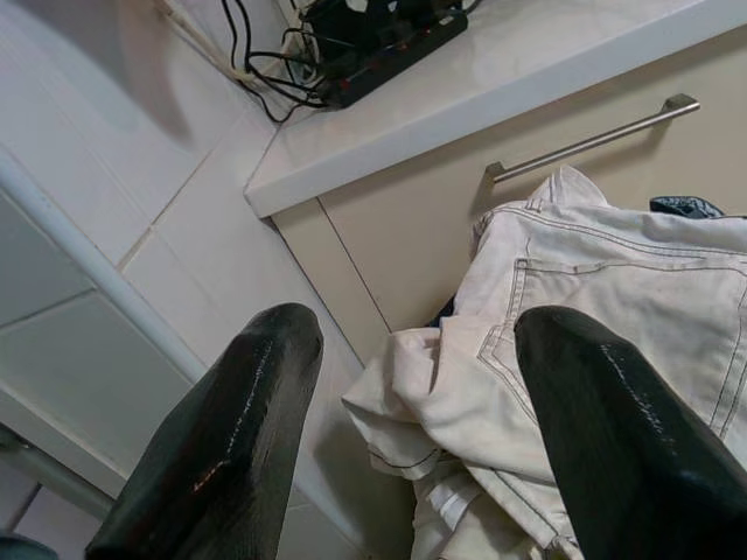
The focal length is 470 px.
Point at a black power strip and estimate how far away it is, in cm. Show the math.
Pixel: (341, 92)
Edges: (325, 100), (467, 20)
Size in the image = sqrt((467 - 325)^2 + (100 - 20)^2) = 163 px
True size ≈ 22.6 cm
Distance from the camera = focal length * true size / size in the image = 470 * 22.6 / 163 = 65.2 cm
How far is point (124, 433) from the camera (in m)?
0.381
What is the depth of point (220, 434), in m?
0.060
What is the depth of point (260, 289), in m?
0.463
